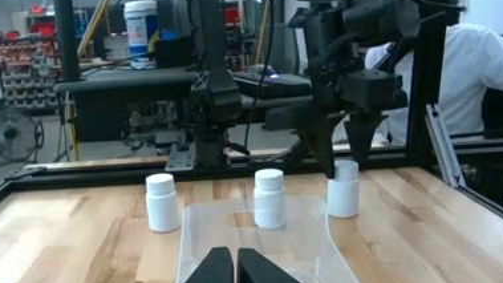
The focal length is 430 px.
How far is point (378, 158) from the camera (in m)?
0.759
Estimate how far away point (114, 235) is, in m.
0.572
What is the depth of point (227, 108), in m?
0.696
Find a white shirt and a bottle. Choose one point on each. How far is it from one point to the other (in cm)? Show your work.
White shirt: pixel (485, 63), depth ~ 91.8 cm
Bottle: pixel (162, 202), depth ~ 56.7 cm
Difference in the image plane ~ 73.0 cm
Depth difference = 91.8 - 56.7 = 35.1 cm
Straight-line distance = sqrt(difference in the image plane**2 + depth difference**2) = sqrt(73.0**2 + 35.1**2) = 81.0 cm
